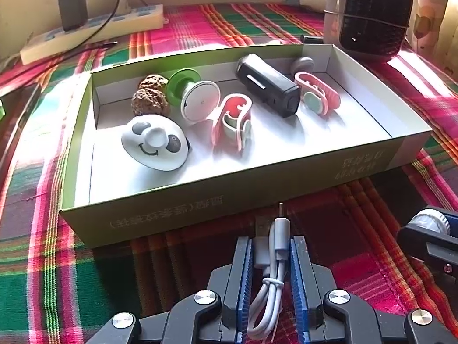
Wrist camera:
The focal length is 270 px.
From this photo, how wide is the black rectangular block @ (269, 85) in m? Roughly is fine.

~0.03 m

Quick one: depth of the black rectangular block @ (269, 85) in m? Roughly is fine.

~0.20 m

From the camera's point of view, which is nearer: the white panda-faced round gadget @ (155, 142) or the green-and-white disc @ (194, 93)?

the white panda-faced round gadget

